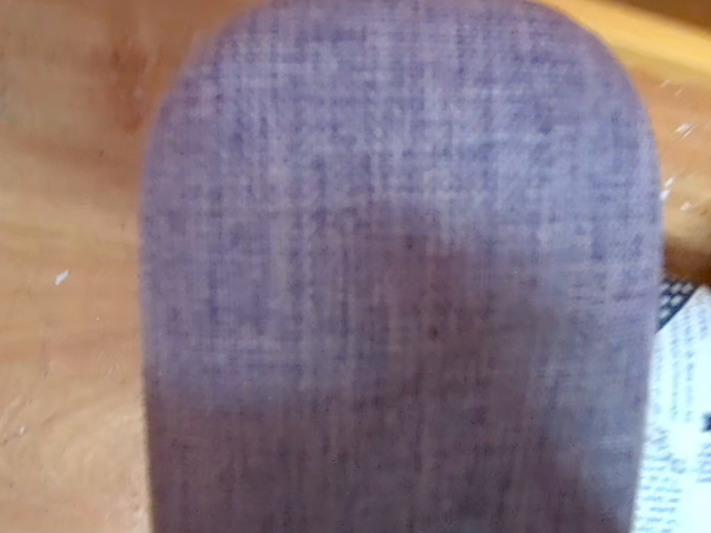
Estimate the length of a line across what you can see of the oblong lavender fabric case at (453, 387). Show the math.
Physical size ≈ 5.8 cm
Opposite edges: (145, 387), (645, 387)
Size in pixels = 645 - 145 = 500 px
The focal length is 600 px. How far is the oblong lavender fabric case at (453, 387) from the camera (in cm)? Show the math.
Depth = focal length · physical size / size in pixels = 600 · 5.8 / 500 = 7.0 cm
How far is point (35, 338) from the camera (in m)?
0.198
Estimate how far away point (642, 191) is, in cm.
6.9
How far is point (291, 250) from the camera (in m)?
0.063
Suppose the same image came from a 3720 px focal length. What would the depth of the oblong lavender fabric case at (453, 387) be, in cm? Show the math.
Depth = focal length · physical size / size in pixels = 3720 · 5.8 / 500 = 43.2 cm
